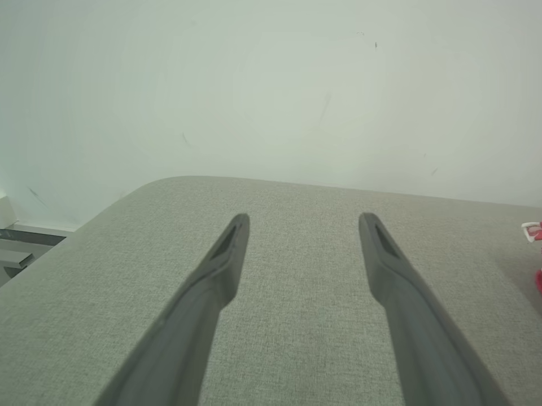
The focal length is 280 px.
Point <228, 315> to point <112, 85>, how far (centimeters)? 63.7 cm
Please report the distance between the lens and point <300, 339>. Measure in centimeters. 21.6 cm
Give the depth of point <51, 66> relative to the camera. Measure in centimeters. 65.6 cm
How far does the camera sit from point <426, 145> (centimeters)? 59.0 cm
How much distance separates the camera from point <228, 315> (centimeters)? 23.8 cm
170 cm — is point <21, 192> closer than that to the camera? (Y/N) Y
